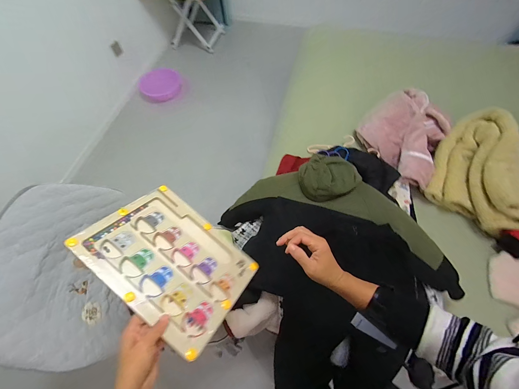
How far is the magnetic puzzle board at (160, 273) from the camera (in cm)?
46.4
